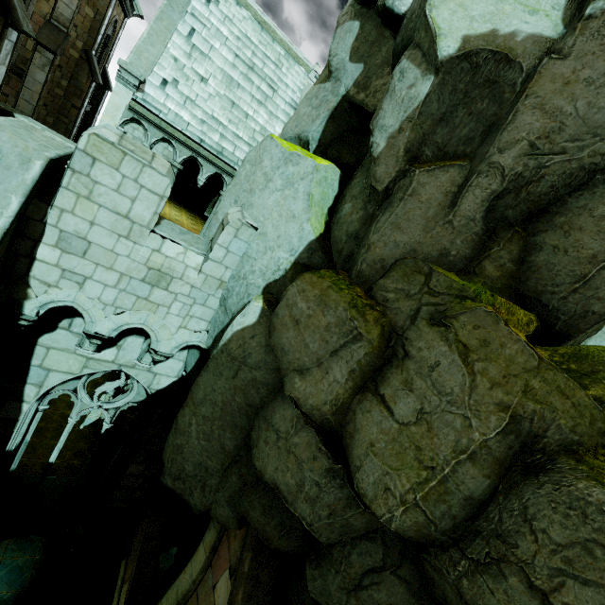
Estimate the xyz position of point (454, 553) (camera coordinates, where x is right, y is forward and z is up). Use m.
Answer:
(1.61, 3.21, -2.67)

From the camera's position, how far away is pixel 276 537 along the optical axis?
5.16 metres

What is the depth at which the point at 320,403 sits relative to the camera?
4.64 meters

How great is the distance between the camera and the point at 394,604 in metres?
3.83

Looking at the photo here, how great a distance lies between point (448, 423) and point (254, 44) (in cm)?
1649

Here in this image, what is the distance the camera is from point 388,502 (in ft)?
10.7

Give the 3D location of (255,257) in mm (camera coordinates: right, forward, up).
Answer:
(-936, 6051, 898)

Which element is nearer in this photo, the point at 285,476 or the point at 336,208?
the point at 285,476

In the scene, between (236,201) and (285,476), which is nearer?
(285,476)

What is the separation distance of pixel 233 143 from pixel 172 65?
3023mm

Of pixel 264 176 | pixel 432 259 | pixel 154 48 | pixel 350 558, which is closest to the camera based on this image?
pixel 350 558

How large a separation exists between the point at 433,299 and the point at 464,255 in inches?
39.6

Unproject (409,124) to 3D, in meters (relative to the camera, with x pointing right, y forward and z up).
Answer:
(1.80, 5.07, 2.99)

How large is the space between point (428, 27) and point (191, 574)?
1122 cm

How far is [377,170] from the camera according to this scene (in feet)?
17.6

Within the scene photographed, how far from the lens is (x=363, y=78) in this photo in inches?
287

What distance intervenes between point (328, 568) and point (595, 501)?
3.38 m

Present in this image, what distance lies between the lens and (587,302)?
418 cm

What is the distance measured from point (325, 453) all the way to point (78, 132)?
84.1ft

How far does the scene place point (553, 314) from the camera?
4.29 m

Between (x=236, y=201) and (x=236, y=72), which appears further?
(x=236, y=72)

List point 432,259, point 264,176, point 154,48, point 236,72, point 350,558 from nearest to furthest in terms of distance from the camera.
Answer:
point 350,558 → point 432,259 → point 264,176 → point 154,48 → point 236,72

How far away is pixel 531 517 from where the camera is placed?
2918 millimetres
